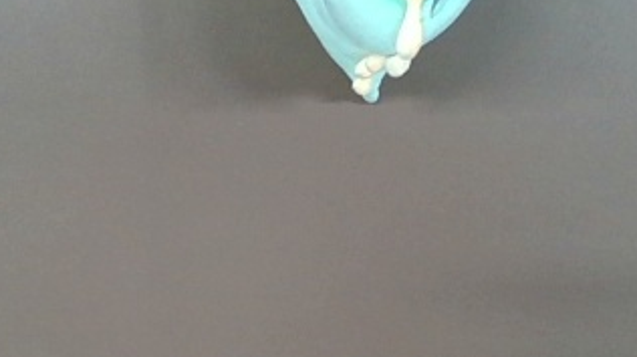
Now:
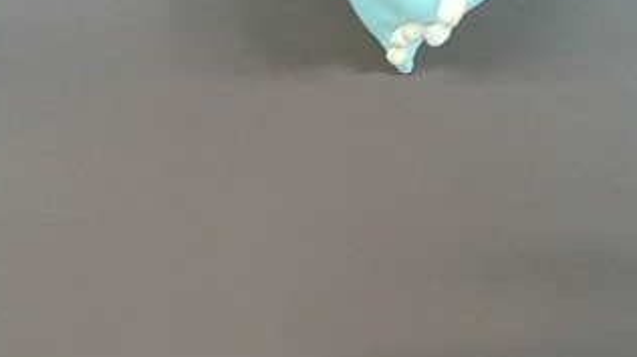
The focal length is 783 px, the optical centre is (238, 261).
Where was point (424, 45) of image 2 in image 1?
[387, 76]
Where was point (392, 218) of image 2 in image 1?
[361, 243]
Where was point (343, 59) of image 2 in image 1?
[312, 89]
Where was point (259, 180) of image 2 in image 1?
[231, 207]
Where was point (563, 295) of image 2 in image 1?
[529, 315]
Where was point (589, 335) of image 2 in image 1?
[556, 354]
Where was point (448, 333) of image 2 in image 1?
[419, 354]
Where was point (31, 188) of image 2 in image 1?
[8, 217]
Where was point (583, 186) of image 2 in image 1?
[545, 209]
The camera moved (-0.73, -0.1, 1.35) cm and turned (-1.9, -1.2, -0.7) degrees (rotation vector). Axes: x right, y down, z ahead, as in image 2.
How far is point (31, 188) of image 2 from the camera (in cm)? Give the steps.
Same point in image 1: (8, 217)
Lens distortion: small
Without the rotation = (8, 217) rotated by (1.9, 1.2, 0.7) degrees = (26, 189)
Disparity in x = 26 - 31 = -5 px, too small to triangulate
Depth by eye ~ 59.6 cm
